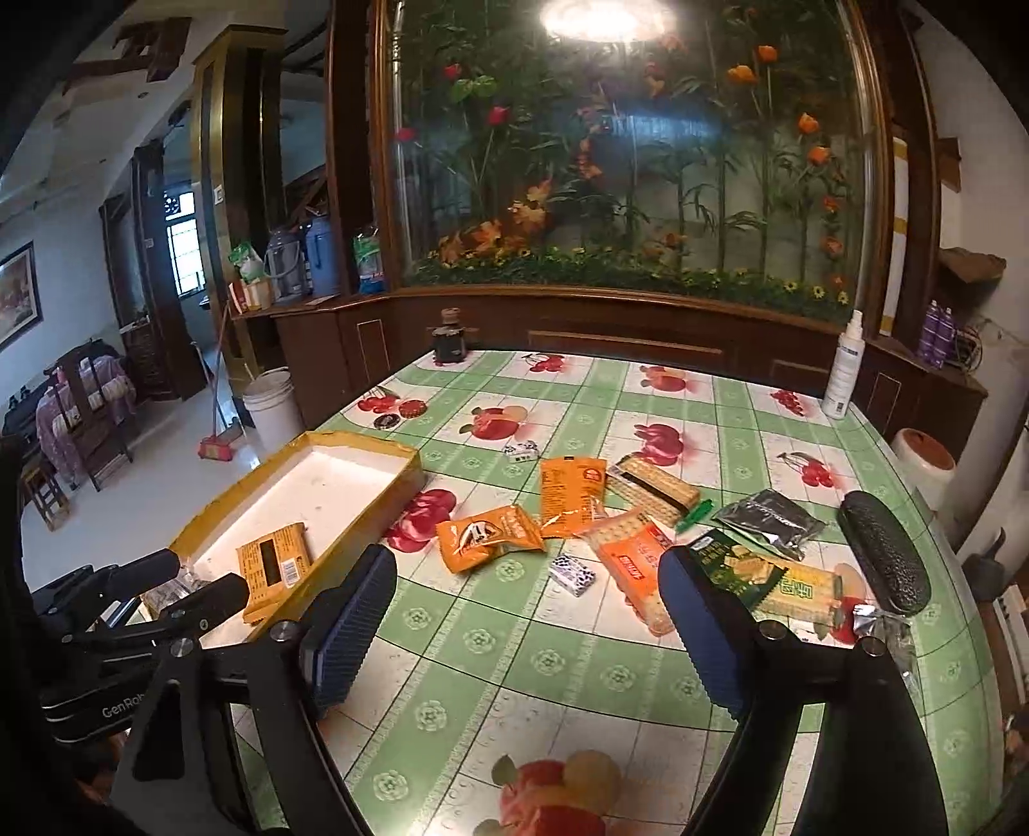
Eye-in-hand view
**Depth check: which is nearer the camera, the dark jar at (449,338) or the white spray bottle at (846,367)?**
white spray bottle

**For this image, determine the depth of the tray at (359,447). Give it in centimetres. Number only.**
41.4

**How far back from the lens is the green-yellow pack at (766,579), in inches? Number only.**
9.5

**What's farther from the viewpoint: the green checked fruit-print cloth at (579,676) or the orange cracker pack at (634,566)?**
orange cracker pack

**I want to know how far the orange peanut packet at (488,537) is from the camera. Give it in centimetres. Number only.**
31.0

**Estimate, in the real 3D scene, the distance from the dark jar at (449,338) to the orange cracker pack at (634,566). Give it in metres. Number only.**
0.519

